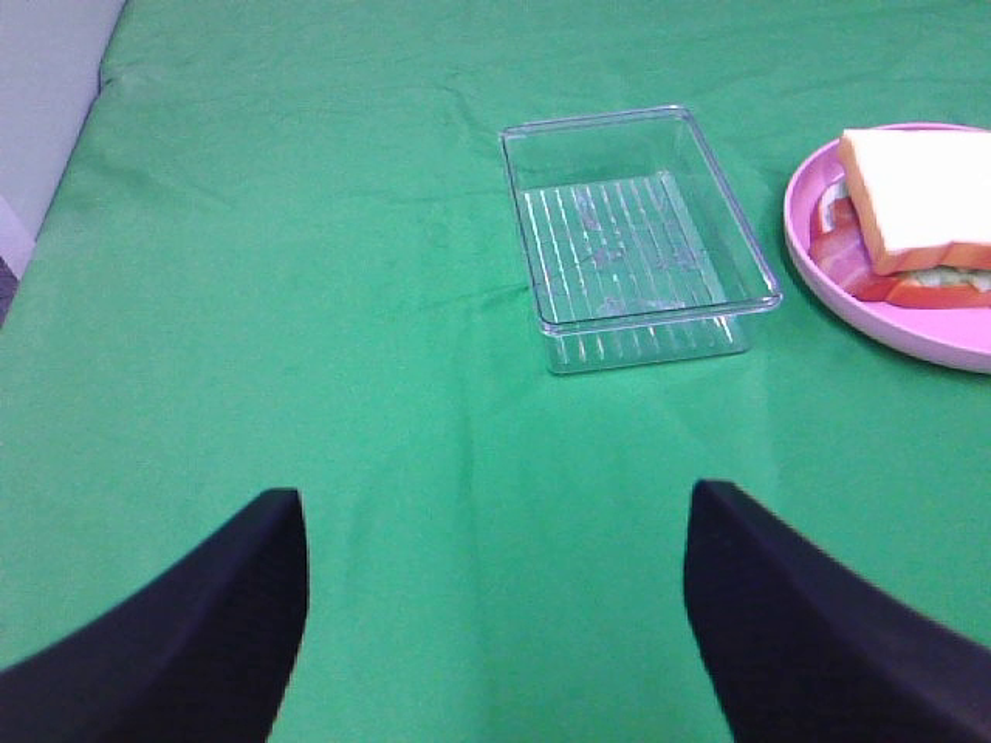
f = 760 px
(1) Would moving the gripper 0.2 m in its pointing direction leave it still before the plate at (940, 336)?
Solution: Yes.
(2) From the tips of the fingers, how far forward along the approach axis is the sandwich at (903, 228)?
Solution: 12.7 in.
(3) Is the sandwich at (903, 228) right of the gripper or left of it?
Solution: Right.
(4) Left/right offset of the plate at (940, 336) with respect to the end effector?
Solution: 10.4 in to the right.
